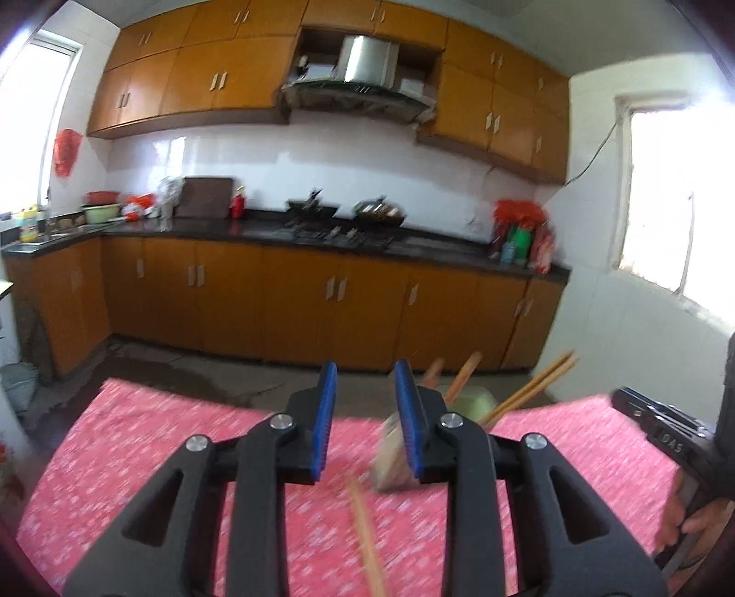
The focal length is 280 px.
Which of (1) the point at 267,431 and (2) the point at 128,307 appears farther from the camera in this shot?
(2) the point at 128,307

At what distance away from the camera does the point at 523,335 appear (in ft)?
5.496

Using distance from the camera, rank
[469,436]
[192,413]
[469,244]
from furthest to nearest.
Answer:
1. [469,244]
2. [192,413]
3. [469,436]

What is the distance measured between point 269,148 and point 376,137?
2.360 feet

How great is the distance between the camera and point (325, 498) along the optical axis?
0.949 ft

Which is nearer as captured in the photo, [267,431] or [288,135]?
[267,431]

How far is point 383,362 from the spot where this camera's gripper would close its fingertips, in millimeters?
1512

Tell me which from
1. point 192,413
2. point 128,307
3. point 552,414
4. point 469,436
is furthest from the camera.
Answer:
point 128,307

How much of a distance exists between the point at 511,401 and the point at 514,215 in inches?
73.48

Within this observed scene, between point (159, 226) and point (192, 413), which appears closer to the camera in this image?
point (192, 413)

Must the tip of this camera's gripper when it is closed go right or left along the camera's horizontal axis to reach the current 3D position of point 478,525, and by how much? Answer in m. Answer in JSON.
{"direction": "right", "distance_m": 0.024}

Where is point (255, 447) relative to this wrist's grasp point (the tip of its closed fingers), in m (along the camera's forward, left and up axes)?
(-0.065, 0.030, -0.006)

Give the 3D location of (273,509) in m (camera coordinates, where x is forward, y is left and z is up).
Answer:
(0.047, 0.020, -0.046)

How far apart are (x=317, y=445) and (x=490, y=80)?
80.45 inches

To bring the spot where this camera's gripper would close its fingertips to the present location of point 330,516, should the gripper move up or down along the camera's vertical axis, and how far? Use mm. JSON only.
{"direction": "down", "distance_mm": 226}

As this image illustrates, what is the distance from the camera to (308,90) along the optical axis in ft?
3.872

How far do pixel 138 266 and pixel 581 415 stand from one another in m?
1.997

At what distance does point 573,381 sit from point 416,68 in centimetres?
240.2

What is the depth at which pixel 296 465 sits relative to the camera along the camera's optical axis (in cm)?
6.5

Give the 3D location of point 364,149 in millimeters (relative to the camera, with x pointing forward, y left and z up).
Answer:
(1694, 9, 1001)

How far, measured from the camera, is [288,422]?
0.252 feet

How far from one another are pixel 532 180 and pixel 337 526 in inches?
95.02

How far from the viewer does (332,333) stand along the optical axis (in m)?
1.496

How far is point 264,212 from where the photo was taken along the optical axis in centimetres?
172.8

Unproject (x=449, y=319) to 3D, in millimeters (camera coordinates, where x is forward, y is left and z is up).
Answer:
(1557, -476, -111)

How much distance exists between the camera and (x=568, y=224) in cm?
158.0

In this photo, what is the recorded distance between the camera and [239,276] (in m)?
1.316
